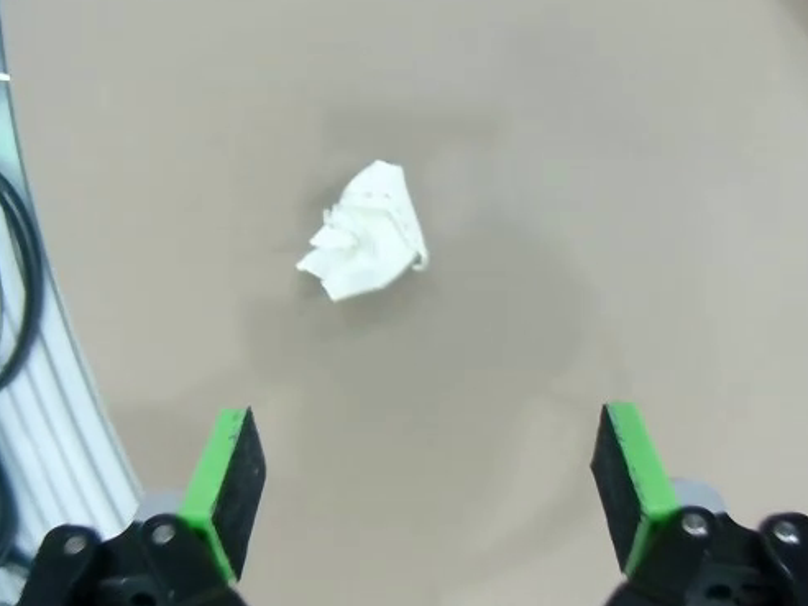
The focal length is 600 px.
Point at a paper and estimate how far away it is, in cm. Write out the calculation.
Position in the image: (367, 245)
Edge pixels: (310, 246), (414, 214)
Apparent size = √((414 - 310)² + (246 - 214)²) = 109 px
Real size ≈ 4.9 cm
Depth = focal length × real size / apparent size = 600 × 4.9 / 109 = 27.0 cm
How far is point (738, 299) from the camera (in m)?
0.281
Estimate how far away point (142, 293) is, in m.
0.270
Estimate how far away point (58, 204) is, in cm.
26.7
